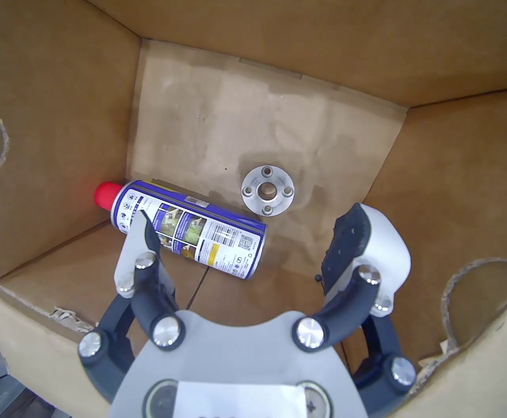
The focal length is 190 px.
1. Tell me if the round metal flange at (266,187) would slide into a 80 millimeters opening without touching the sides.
Yes.
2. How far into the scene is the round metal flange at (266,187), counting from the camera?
Somewhere near 202 millimeters.
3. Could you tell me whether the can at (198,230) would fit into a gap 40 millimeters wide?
No.
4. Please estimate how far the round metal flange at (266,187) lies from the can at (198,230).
They're about 82 millimeters apart.
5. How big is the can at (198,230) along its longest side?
Looks like 158 millimeters.
